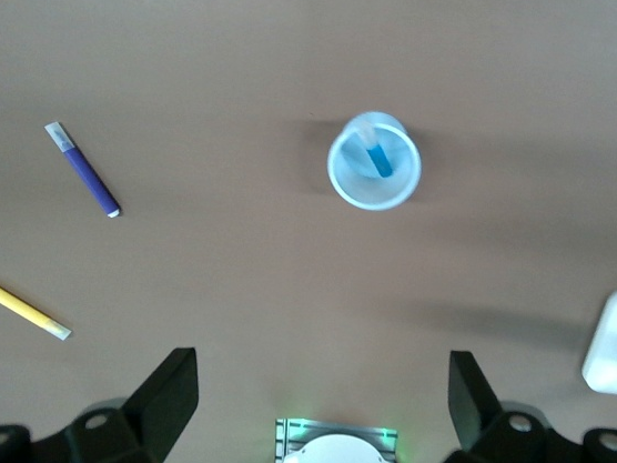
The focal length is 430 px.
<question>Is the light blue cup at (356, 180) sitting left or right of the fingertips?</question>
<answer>Right.</answer>
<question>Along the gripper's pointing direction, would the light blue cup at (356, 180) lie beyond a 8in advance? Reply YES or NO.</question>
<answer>YES.</answer>
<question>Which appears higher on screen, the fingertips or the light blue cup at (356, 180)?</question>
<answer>The light blue cup at (356, 180).</answer>
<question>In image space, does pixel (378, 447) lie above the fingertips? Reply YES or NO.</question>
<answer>NO.</answer>
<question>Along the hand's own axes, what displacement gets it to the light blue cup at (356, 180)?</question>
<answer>Right by 0.6in, then up by 1.9in, then forward by 13.7in.</answer>
